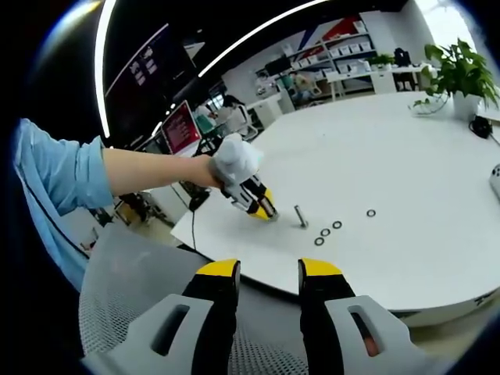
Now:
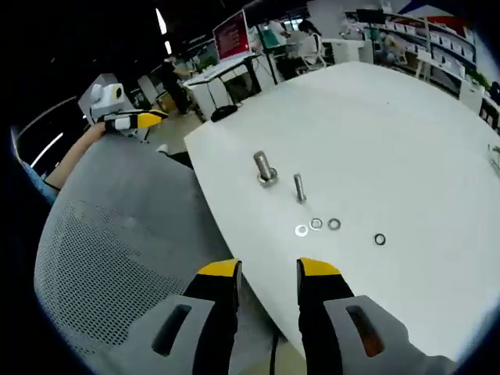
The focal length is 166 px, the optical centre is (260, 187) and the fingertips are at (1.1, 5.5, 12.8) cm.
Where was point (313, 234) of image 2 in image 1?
[328, 239]
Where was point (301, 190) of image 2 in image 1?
[302, 217]
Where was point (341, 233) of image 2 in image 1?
[344, 228]
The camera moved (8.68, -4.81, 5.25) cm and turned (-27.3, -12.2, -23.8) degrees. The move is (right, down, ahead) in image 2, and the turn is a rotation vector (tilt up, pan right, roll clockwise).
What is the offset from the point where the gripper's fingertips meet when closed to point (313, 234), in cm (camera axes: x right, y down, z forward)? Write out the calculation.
Same point in image 1: (328, 239)
Lens distortion: too large to triangulate
Depth by eye ~ 23.0 cm
Right of the camera ~ 7.9 cm
Down from the camera ~ 6.9 cm
From the fingertips = (right, down, depth) - fingertips = (7.9, 6.9, 23.0) - (1.1, 5.5, 12.8) = (6.8, 1.4, 10.2) cm
Would closing now pinch that exact spot? no
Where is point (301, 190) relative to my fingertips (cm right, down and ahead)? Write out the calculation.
Same point in image 1: (302, 217)
Lens distortion: small
Without the rotation = (302, 217) rotated by (27.3, 12.2, 23.8) degrees = (342, 161)
Parallax in x = 342 - 301 = 41 px
Pixels from centre = 342 - 260 = 82 px
Depth = (focal length * move right - pixels from centre * move ahead) / parallax = (166 * 8.68 - 82 * 5.25) / 41 = (1440.88 - 430.5) / 41 = 1010.38 / 41 = 24.6 cm
Right of the camera = (x - centre x) * depth / focal length = (301 - 260) * 24.6 / 166 = 6.1 cm
Down from the camera = (y - centre y) * depth / focal length = (190 - 187) * 24.6 / 166 = 0.4 cm
From the fingertips = (right, down, depth) - fingertips = (6.1, 0.4, 24.6) - (1.1, 5.5, 12.8) = (5.0, -5.1, 11.8) cm
Would closing now pinch that exact spot? no
